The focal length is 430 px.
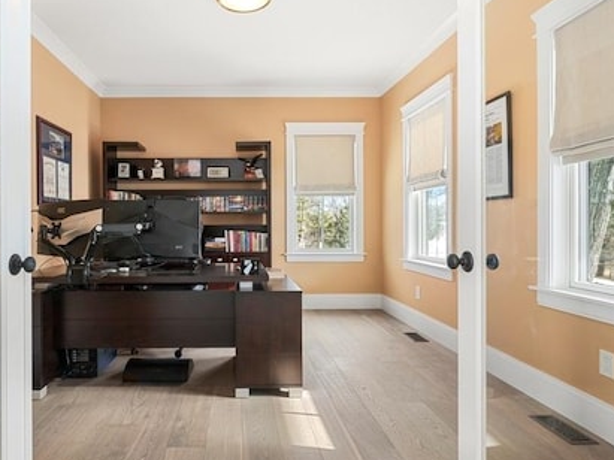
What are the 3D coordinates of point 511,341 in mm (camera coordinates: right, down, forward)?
(654, 365, 1525)

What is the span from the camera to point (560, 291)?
1.52 metres

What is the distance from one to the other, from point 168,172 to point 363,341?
2778 millimetres

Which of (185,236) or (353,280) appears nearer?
(185,236)

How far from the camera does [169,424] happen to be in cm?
213

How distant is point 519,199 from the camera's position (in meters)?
1.51

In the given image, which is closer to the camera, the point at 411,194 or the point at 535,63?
the point at 535,63

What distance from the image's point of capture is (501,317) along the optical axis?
4.67 ft

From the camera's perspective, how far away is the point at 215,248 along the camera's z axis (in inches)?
187

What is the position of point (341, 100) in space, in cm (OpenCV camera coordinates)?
(37, -154, 518)

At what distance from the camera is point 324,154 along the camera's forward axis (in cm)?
517

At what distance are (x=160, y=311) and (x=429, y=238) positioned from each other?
2.85m

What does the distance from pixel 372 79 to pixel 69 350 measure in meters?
4.10

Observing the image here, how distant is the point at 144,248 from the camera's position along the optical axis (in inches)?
112

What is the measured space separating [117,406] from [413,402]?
170cm

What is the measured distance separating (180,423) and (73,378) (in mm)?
1052

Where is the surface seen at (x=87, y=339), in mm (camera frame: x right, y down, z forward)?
(-1388, 695, 2503)

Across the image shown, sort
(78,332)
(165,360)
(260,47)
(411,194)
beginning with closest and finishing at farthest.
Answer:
1. (78,332)
2. (165,360)
3. (260,47)
4. (411,194)

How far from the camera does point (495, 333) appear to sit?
1.40m

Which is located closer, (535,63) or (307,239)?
(535,63)

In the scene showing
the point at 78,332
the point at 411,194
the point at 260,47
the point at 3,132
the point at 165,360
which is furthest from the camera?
the point at 411,194

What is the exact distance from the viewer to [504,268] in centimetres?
142

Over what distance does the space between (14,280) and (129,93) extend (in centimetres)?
412
